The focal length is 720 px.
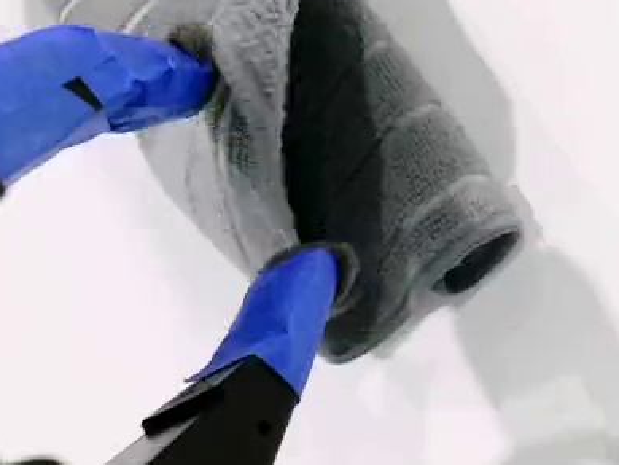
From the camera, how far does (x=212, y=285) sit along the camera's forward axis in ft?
0.96

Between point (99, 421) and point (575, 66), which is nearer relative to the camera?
point (575, 66)

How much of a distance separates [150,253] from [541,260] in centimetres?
17.4

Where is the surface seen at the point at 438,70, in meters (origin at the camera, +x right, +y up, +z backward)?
(0.037, 0.046, -0.201)

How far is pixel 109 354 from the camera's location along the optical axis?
13.86 inches

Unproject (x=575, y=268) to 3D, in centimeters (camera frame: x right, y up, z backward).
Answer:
(7.4, -1.0, -19.5)

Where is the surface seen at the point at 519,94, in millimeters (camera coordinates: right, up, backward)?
(57, 37, -188)

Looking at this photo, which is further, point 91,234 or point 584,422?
point 91,234

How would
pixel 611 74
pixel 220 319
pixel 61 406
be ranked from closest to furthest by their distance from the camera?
pixel 611 74
pixel 220 319
pixel 61 406

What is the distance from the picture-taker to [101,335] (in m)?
0.35

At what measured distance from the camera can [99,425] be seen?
1.221ft

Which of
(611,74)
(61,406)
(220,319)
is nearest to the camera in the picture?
(611,74)

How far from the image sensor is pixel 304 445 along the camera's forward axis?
28.4cm

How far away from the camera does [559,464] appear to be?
0.22 m

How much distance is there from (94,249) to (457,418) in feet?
0.61

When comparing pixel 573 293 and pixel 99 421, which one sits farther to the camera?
pixel 99 421

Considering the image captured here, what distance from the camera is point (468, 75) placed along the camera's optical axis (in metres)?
0.20

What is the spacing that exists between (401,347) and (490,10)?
0.375ft

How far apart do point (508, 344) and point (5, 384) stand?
12.25 inches

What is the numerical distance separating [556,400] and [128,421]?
0.21 metres

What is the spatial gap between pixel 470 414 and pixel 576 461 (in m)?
0.04

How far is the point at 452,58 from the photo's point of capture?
197 mm

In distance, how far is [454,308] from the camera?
224 mm
